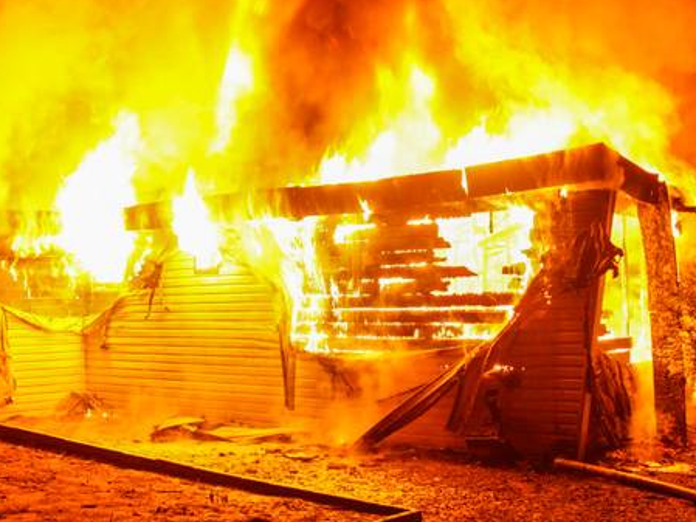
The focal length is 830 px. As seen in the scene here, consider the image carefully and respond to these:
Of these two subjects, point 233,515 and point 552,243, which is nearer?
point 233,515

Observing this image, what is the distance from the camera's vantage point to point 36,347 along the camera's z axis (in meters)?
14.2

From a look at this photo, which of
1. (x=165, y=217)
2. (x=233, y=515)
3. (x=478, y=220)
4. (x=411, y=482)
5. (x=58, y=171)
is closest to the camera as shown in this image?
(x=233, y=515)

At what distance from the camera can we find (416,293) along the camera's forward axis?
35.8 ft

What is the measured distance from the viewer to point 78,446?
10.7 metres

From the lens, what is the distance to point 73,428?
12980 millimetres

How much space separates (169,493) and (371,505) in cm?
229

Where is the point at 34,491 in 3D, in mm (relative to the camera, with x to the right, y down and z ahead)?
(-3241, 2391, 8570)

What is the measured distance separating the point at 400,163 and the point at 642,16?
578 centimetres

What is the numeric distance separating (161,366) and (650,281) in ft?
25.8

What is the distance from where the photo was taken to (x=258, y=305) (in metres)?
12.6

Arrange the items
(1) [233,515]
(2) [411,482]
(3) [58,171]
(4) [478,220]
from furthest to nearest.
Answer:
1. (3) [58,171]
2. (4) [478,220]
3. (2) [411,482]
4. (1) [233,515]

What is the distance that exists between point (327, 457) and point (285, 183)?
5.68 metres

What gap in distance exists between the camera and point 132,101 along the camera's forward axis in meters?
19.6

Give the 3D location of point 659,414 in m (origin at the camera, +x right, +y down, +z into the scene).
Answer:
(4.08, 2.01, 10.82)

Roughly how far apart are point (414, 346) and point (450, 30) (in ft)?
23.1

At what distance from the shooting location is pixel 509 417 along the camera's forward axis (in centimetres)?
1015

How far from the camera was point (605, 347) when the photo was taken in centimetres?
1071

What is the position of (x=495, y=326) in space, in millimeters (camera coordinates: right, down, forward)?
(1822, 807, 10242)

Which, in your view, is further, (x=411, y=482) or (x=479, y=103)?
(x=479, y=103)

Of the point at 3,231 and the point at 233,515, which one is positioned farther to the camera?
the point at 3,231

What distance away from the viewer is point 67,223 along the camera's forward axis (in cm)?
1433

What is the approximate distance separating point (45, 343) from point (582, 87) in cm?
998
